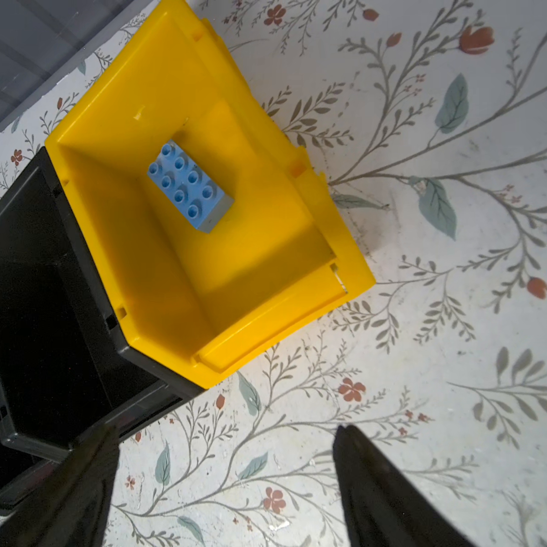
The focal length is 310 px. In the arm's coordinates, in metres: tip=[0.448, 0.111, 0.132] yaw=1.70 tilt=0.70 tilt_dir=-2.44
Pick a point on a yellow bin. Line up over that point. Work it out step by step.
Yellow bin: pixel (211, 295)
Going straight down, the gripper lands at: (306, 370)
Gap right in the image ≈ -0.069 m
Gap up in the image ≈ 0.046 m
Image right, in the arm's axes = (cos(yaw), sin(yaw)) = (cos(1.70), sin(1.70)) = (-0.129, 0.992)
Image up, in the arm's axes = (-sin(yaw), cos(yaw)) = (-0.992, -0.129)
Move = gap right × image right + gap up × image up = -0.069 × (-0.129, 0.992) + 0.046 × (-0.992, -0.129) = (-0.037, -0.074) m
Goal = tip + move = (0.448, 0.111) + (-0.037, -0.074) = (0.411, 0.037) m
Length of the move = √((-0.037)² + (-0.074)²) = 0.083 m
Lined up before the move (within 0.02 m)? 0.083 ≥ 0.02, so no
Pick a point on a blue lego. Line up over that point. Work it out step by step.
Blue lego: pixel (186, 185)
Going straight down, the gripper lands at: (306, 370)
Gap right in the image ≈ -0.077 m
Gap up in the image ≈ 0.119 m
Image right, in the arm's axes = (cos(yaw), sin(yaw)) = (cos(1.70), sin(1.70)) = (-0.129, 0.992)
Image up, in the arm's axes = (-sin(yaw), cos(yaw)) = (-0.992, -0.129)
Move = gap right × image right + gap up × image up = -0.077 × (-0.129, 0.992) + 0.119 × (-0.992, -0.129) = (-0.108, -0.092) m
Goal = tip + move = (0.448, 0.111) + (-0.108, -0.092) = (0.340, 0.019) m
Length of the move = √((-0.108)² + (-0.092)²) = 0.142 m
Lined up before the move (within 0.02 m)? 0.142 ≥ 0.02, so no
